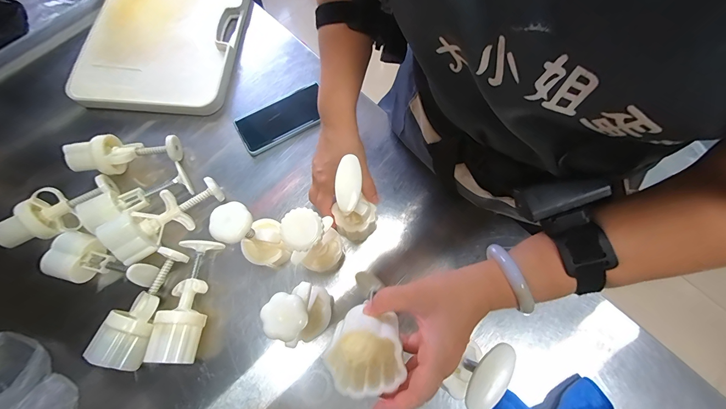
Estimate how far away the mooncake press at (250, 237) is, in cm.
38.6
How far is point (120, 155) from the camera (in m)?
0.46
